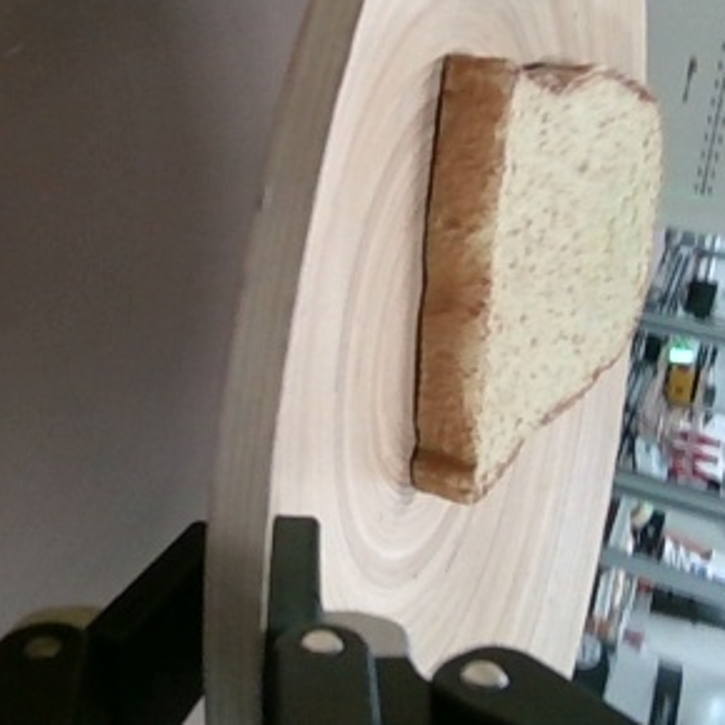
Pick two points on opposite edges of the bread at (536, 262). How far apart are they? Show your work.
Real span ≈ 9.6 cm
Edge pixels: (518, 449), (556, 63)
Apparent span = sqrt((556 - 518)^2 + (449 - 63)^2) = 388 px
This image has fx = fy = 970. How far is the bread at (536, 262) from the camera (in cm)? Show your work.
Distance = focal length * real span / apparent span = 970 * 9.6 / 388 = 24.0 cm
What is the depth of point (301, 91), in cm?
13.2
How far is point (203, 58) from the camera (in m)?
0.324
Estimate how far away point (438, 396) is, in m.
0.223
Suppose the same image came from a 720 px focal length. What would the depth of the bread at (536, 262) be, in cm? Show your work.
Distance = focal length * real span / apparent span = 720 * 9.6 / 388 = 17.8 cm
